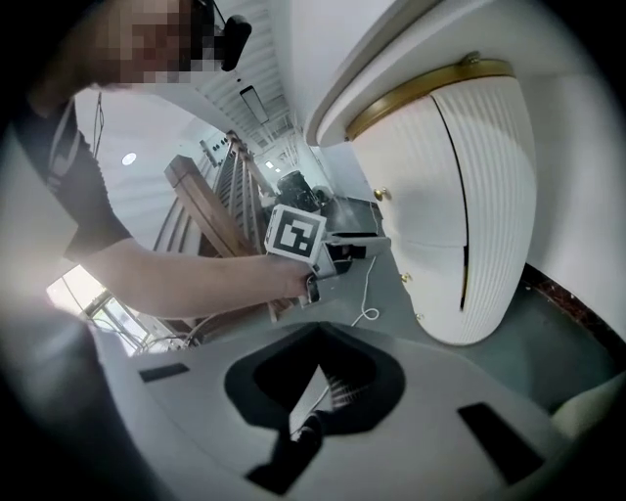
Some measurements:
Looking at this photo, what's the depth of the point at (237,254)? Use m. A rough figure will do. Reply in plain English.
The depth of the point at (237,254) is 0.92 m.
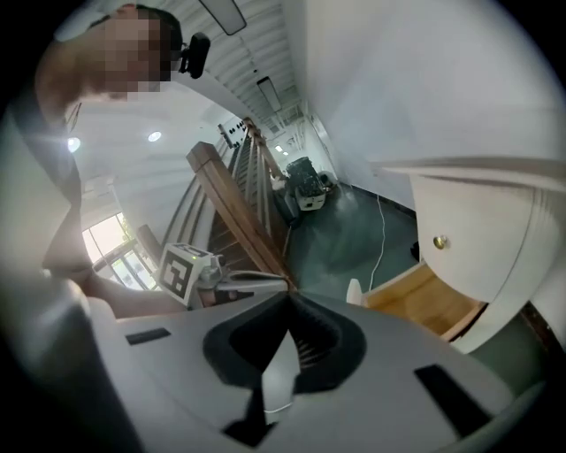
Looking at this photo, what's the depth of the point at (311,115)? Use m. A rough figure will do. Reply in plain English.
The depth of the point at (311,115) is 2.53 m.
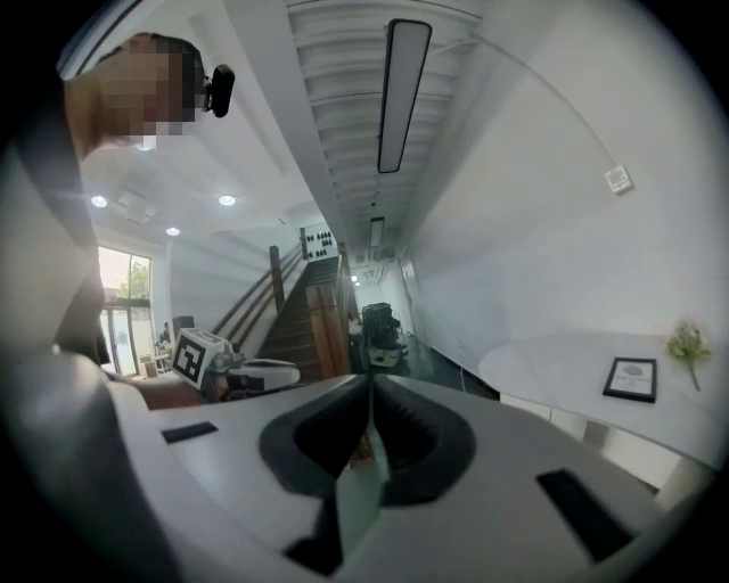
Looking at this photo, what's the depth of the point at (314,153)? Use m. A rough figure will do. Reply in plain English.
The depth of the point at (314,153) is 1.19 m.
